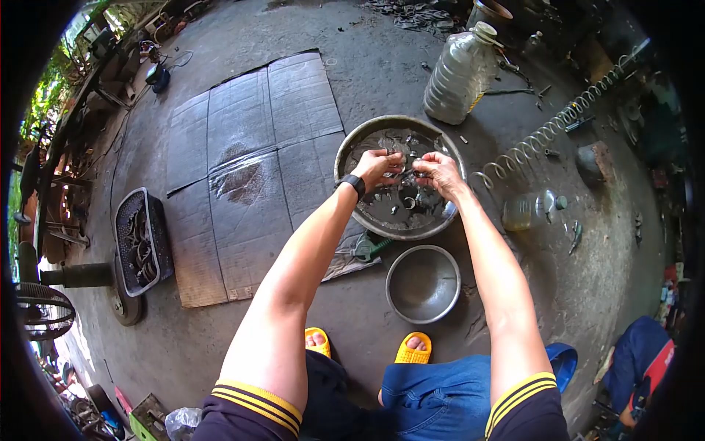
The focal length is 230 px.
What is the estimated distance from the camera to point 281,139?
60.5cm

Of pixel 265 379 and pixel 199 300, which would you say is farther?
pixel 199 300

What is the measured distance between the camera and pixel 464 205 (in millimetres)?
371

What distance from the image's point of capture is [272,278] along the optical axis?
233mm

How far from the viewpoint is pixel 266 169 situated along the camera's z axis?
0.589 m

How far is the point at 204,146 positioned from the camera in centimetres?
60.6

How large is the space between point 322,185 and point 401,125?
26.8cm

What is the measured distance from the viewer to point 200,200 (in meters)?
0.584

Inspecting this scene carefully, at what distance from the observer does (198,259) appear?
559 mm

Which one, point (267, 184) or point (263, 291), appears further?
point (267, 184)

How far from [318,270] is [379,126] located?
42.9cm

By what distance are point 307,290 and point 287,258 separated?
0.147 feet

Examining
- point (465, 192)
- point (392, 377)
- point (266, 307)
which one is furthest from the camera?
point (392, 377)

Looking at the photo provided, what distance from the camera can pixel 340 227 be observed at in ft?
1.105

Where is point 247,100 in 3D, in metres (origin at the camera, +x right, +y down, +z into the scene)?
(-0.361, -0.410, 0.620)

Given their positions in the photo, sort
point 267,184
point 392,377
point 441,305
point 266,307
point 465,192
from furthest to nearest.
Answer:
1. point 267,184
2. point 441,305
3. point 392,377
4. point 465,192
5. point 266,307

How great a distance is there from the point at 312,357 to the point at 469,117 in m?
0.775

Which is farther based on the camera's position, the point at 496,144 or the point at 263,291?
the point at 496,144

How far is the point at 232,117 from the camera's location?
0.610m

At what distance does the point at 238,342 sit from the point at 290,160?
0.512 meters

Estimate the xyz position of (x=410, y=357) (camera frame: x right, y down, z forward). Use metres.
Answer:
(0.146, 0.358, 0.507)

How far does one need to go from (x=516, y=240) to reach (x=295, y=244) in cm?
66.2

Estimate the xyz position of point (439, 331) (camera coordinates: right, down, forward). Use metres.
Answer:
(0.236, 0.305, 0.543)
